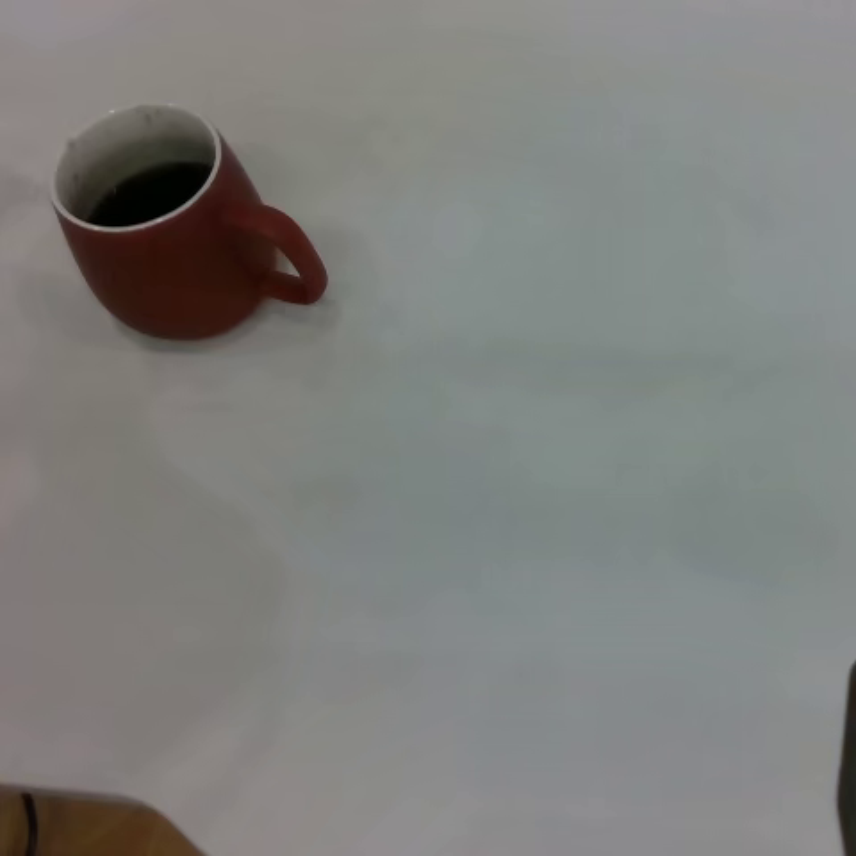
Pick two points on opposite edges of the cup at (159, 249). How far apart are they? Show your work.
Real size ≈ 9.9 cm
Edges: (99, 301), (247, 175)
Apparent size = √((247 - 99)² + (301 - 175)²) = 194 px
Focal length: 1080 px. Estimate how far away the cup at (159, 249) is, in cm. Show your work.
Depth = focal length · real size / apparent size = 1080 · 9.9 / 194 = 55.1 cm
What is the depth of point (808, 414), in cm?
54.2
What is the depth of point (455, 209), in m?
0.609
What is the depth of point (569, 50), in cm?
67.1
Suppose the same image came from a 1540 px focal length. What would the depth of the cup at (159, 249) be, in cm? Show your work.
Depth = focal length · real size / apparent size = 1540 · 9.9 / 194 = 78.6 cm
